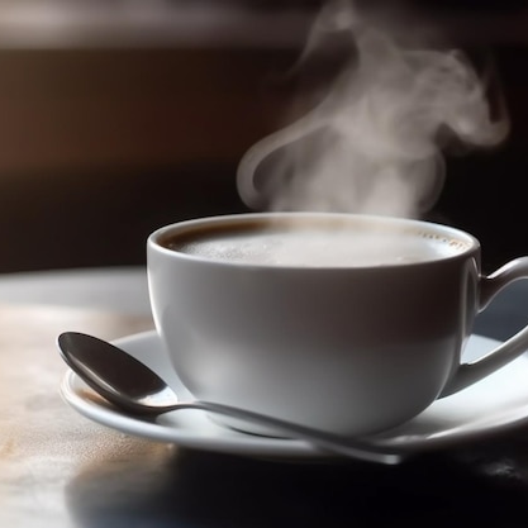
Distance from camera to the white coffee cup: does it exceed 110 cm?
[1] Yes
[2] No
2
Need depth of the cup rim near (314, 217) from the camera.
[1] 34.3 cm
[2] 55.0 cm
2
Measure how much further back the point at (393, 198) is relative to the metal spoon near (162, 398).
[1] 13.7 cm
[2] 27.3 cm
1
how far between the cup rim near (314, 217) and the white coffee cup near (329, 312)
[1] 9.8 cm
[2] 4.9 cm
1
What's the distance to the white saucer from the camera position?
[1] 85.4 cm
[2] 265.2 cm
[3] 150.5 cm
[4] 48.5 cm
4
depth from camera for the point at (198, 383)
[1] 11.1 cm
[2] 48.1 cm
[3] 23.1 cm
2
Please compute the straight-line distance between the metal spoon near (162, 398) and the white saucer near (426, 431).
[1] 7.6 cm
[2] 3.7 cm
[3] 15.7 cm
1
